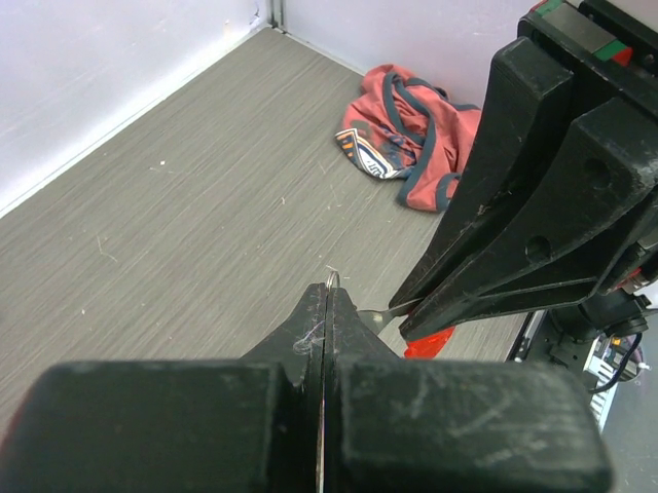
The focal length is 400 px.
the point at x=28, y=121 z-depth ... 22.5 in
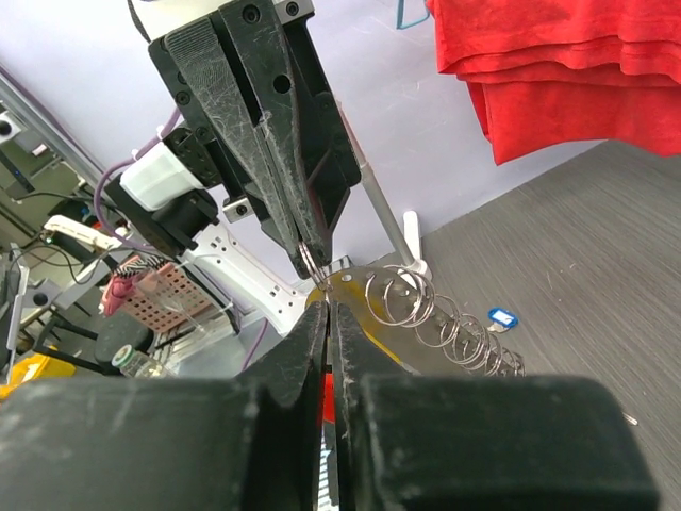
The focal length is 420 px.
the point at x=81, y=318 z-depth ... 113.3 in
